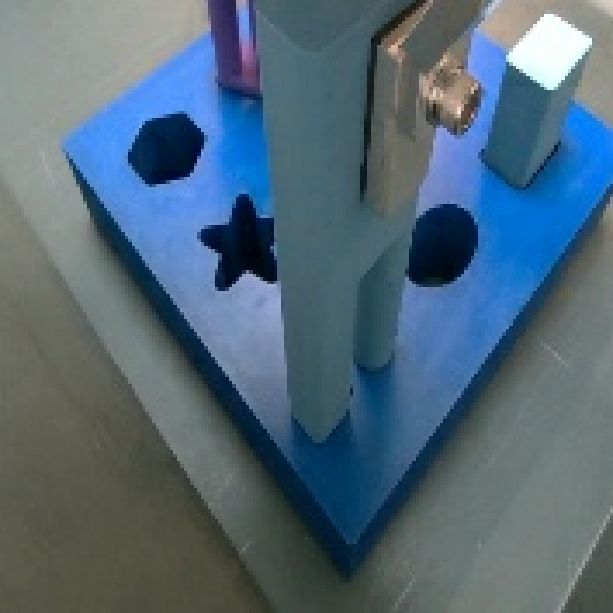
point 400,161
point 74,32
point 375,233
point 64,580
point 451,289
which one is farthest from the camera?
point 74,32

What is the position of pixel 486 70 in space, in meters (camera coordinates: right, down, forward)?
(0.110, -0.107, 0.319)

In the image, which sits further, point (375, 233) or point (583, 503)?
point (583, 503)

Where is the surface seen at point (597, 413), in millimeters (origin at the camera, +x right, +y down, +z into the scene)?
(153, 42, 282)

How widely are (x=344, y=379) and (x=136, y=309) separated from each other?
0.521 feet

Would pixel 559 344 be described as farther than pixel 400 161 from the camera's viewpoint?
Yes

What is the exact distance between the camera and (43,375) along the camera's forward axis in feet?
0.84

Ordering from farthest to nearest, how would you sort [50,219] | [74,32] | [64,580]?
1. [74,32]
2. [50,219]
3. [64,580]

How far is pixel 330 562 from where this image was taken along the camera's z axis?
0.844ft

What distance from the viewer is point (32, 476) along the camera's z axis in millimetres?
217

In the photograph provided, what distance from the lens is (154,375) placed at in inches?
11.80

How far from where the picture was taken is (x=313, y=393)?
20.0 centimetres

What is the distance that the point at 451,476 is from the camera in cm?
27.2

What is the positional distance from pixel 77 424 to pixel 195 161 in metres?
0.14

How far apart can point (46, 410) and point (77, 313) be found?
0.07 metres

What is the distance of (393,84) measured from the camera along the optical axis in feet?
0.39

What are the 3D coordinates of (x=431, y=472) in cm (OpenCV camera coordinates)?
(6.2, 6.2, 27.3)

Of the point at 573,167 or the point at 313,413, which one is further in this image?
the point at 573,167

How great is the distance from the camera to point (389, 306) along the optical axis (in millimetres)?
208

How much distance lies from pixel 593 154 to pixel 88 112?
1.089 ft

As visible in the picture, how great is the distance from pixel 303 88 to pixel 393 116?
0.075 ft

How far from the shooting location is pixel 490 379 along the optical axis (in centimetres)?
28.9

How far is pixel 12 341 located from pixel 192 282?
8.6cm
